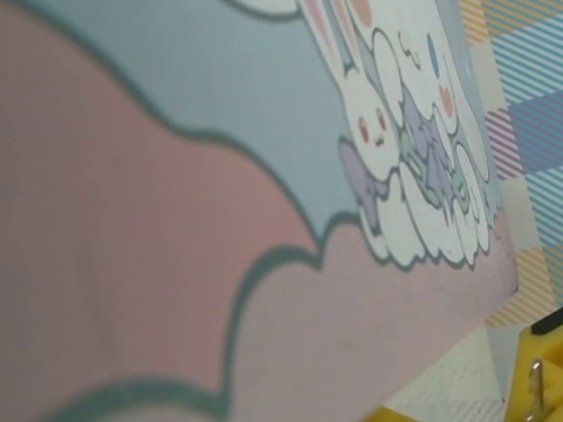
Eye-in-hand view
Pixel (379, 420) lies at roughly 76mm from the camera.
Pixel (546, 126) sits 614mm from the camera.
Looking at pixel (545, 57) and pixel (538, 399), what sits nearer the lens is pixel (538, 399).
Pixel (557, 127) is at a depth of 609mm.
Along the camera's viewing axis, pixel (516, 28) is 632mm out.
The real-world distance between pixel (521, 152) and pixel (557, 127) is approximately 48mm.
The estimated distance from pixel (545, 57) to pixel (516, 28) is 51mm.
Looking through the camera, pixel (521, 152) is about 625mm away.
